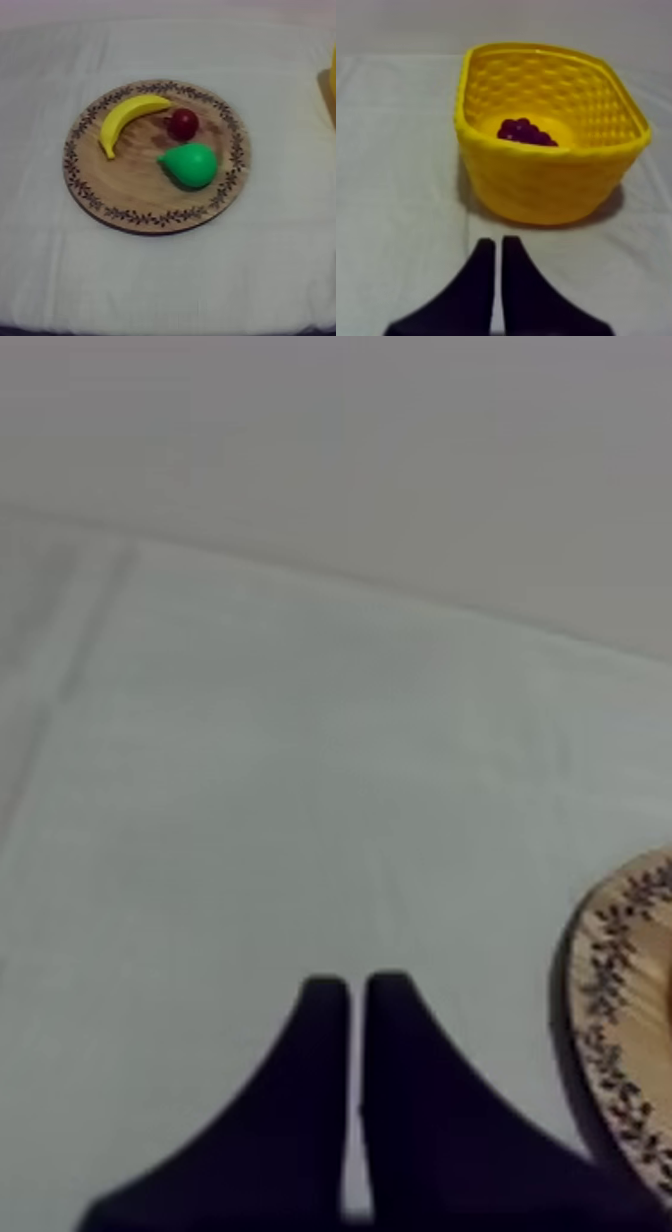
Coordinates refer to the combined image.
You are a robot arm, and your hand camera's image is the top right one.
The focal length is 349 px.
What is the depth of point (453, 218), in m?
0.341
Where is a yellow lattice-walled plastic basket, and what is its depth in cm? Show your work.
Location: (541, 183)
Edge pixels: (455, 124), (645, 148)
Size in pixels = sqrt((645 - 455)^2 + (148 - 124)^2) = 192 px
Real size: about 16.4 cm
Depth = focal length * real size / size in pixels = 349 * 16.4 / 192 = 29.8 cm
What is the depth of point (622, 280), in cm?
30.1
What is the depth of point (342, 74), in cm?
54.6
